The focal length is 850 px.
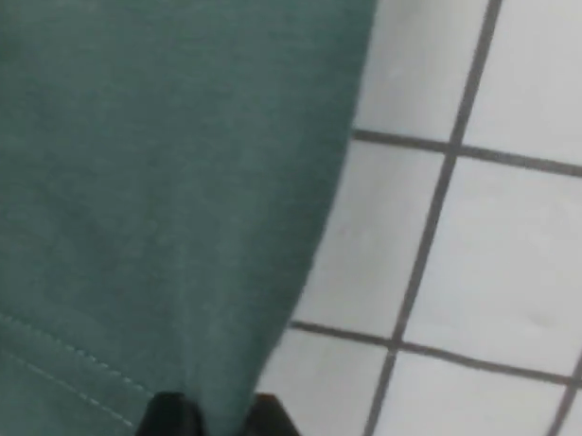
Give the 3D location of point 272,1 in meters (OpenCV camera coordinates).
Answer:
(-0.003, -0.032, 0.127)

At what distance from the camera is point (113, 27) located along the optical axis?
0.14 meters

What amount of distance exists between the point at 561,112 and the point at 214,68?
66mm

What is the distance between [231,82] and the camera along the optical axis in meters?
0.13

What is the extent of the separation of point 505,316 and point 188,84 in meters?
0.08

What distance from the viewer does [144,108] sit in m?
0.14

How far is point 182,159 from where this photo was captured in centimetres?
13.4

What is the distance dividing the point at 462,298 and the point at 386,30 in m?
0.06

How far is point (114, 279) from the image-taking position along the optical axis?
144 mm

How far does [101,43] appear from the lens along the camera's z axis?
13.7 centimetres

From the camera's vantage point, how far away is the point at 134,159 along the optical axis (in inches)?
5.46

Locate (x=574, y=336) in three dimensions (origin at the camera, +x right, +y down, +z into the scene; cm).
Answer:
(5.6, 2.4, 17.8)

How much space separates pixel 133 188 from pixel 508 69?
6.9 cm

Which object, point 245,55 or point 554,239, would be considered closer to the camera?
point 245,55

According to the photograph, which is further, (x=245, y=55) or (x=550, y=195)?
(x=550, y=195)

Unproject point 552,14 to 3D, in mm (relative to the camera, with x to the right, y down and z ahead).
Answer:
(44, -34, 152)

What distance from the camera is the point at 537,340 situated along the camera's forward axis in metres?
0.18

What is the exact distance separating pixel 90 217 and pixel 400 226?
0.201ft

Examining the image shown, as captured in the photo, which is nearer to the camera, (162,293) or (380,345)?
(162,293)

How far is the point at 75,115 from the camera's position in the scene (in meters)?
0.14
